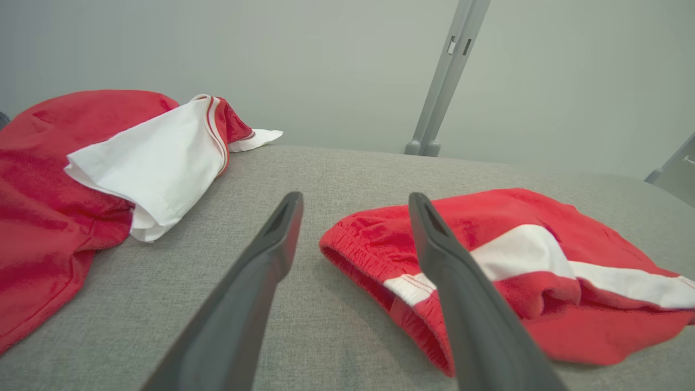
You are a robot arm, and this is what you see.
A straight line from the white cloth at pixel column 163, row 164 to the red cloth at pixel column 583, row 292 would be 308 mm long.
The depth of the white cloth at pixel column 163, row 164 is 203 mm.
